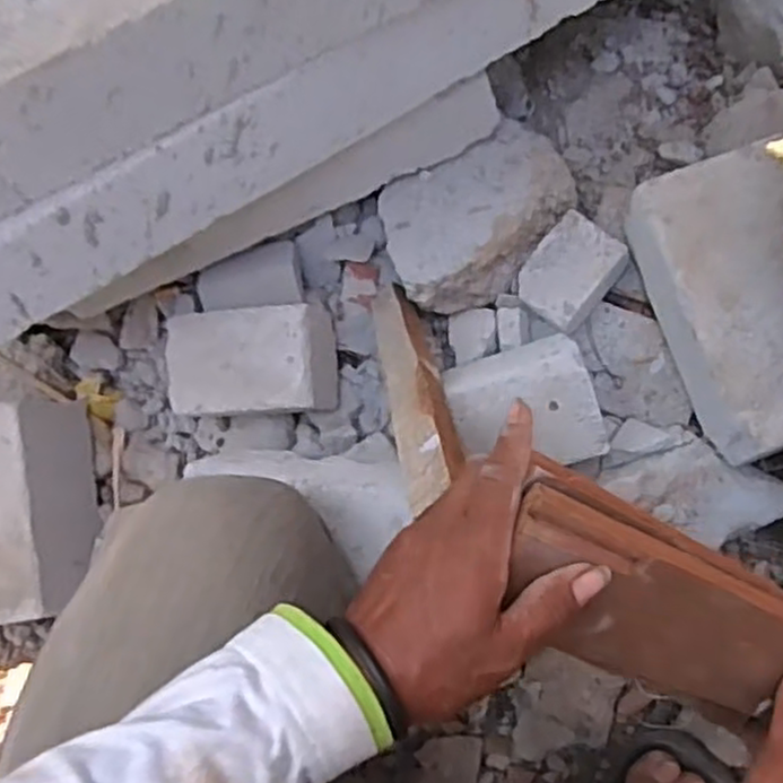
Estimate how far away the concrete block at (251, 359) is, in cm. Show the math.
Endpoints: (165, 367), (337, 354)
Physical span: about 13.3 cm
Span in the image = sqrt((337 - 165)^2 + (367 - 354)^2) = 172 px
Focal length: about 810 px
Distance = focal length * physical span / span in the image = 810 * 13.3 / 172 = 62.6 cm
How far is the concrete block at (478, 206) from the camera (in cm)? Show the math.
Endpoints: (393, 271), (569, 170)
Physical span: about 15.8 cm
Span in the image = sqrt((569 - 393)^2 + (271 - 170)^2) = 203 px
Distance = focal length * physical span / span in the image = 810 * 15.8 / 203 = 63.0 cm
